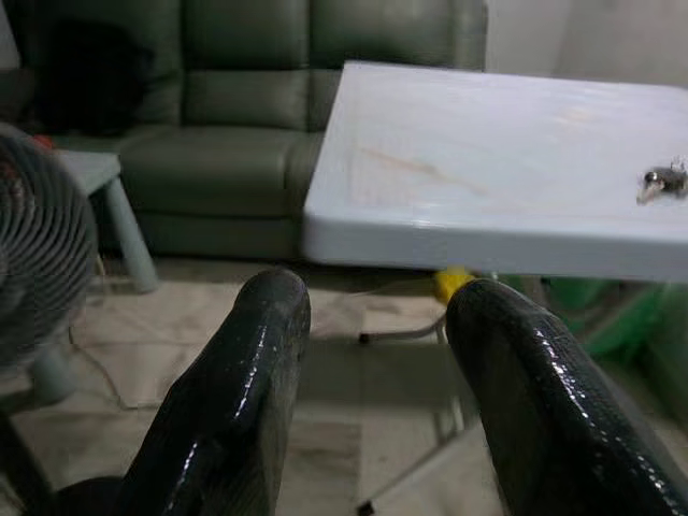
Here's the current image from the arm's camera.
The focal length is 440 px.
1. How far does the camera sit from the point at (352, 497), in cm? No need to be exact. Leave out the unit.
84
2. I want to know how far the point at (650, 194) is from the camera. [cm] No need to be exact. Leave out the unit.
40
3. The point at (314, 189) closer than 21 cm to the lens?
No.
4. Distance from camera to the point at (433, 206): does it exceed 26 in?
No.
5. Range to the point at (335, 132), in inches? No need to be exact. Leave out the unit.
20
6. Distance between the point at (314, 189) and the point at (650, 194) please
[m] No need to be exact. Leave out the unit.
0.31
